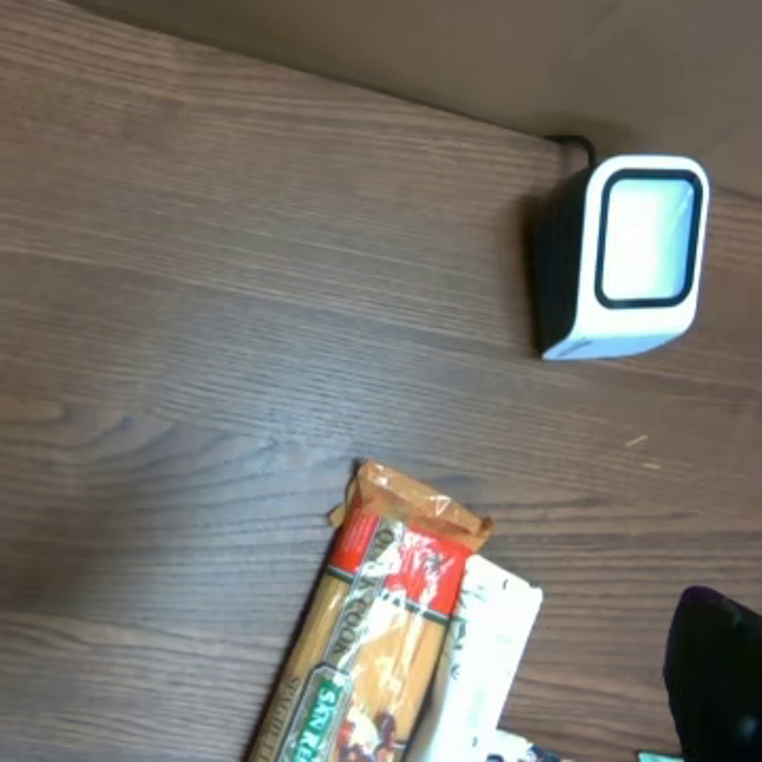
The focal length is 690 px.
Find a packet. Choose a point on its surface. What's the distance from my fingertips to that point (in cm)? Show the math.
Where the fingertips would meet: pixel (289, 627), depth ≈ 9.5 cm
Packet: pixel (356, 678), depth ≈ 40.2 cm
Ahead = object depth - fingertip depth = 40.2 - 9.5 = 30.7 cm
Right of the fingertips ≈ 3.6 cm
Down from the fingertips ≈ 13.9 cm
Straight-line distance = √(ahead² + right² + down²) = √(30.7² + 3.6² + 13.9²) = 33.9 cm
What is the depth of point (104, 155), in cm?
44.3
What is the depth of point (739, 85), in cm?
42.7
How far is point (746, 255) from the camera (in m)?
0.540
